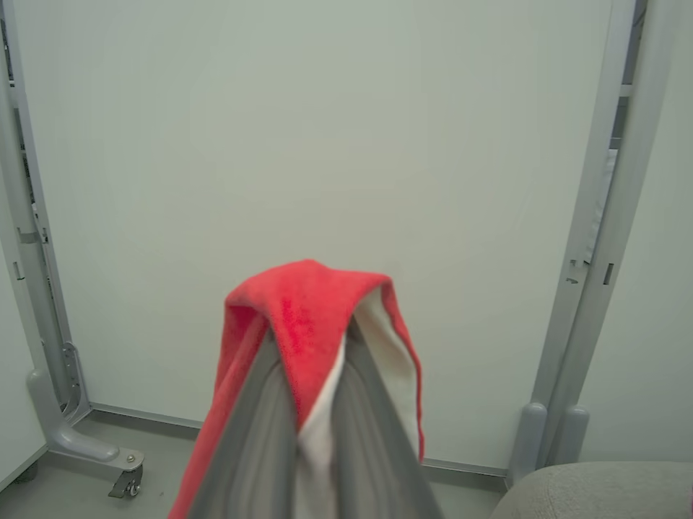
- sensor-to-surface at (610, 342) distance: 60.8 centimetres.
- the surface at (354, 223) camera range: 59.3 centimetres.
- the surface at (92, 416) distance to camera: 78.6 centimetres.
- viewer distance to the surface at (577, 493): 36.7 centimetres.
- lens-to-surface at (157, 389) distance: 72.8 centimetres.
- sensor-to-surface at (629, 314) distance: 59.3 centimetres.
